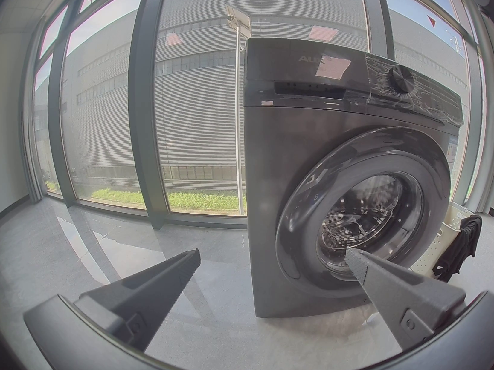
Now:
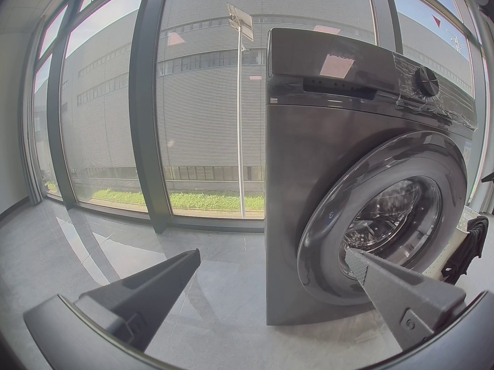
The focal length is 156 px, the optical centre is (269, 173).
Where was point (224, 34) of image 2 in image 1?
[222, 34]
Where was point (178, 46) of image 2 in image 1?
[177, 46]
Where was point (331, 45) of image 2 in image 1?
[303, 49]
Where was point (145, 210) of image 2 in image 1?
[144, 208]
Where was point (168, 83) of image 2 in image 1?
[166, 84]
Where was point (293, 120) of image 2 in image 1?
[267, 121]
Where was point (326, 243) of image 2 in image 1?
[306, 237]
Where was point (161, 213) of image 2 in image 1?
[159, 210]
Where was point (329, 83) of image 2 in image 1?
[303, 85]
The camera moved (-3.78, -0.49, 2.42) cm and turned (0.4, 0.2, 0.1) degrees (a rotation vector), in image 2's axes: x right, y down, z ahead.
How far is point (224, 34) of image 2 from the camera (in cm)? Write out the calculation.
Match in image 1: (222, 34)
Lens distortion: too large to triangulate
Depth by eye ≈ 66.5 cm
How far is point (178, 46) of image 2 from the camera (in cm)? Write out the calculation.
Match in image 1: (177, 46)
Lens distortion: too large to triangulate
Depth by eye ≈ 67.6 cm
